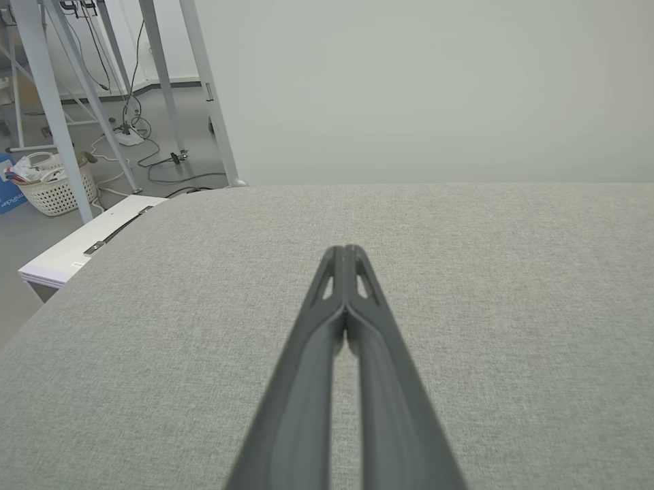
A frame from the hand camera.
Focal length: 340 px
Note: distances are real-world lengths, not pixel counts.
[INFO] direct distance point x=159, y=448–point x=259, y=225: 0.240 meters
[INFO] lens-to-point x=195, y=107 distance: 2.263 meters
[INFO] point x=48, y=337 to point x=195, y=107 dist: 2.315 meters
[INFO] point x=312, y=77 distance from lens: 0.603 meters
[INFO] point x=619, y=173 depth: 0.606 meters
